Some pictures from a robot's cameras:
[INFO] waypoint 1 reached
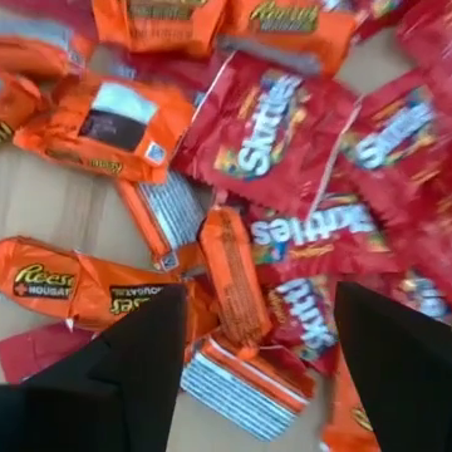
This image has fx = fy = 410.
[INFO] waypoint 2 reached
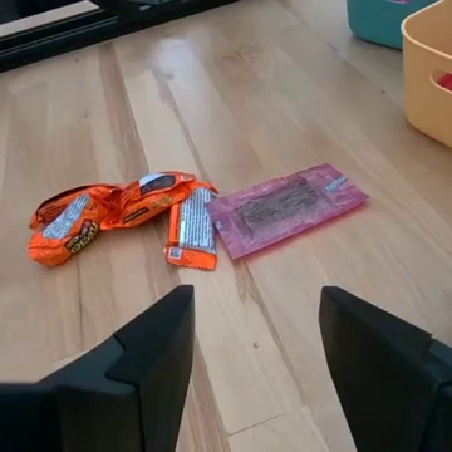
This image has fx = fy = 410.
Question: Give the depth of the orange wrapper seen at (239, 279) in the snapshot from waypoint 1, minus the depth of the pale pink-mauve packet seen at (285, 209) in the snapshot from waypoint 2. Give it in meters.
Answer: -0.132

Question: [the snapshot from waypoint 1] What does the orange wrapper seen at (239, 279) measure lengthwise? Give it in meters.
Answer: 0.066

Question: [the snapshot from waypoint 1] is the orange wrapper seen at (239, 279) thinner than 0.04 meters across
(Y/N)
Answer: Y

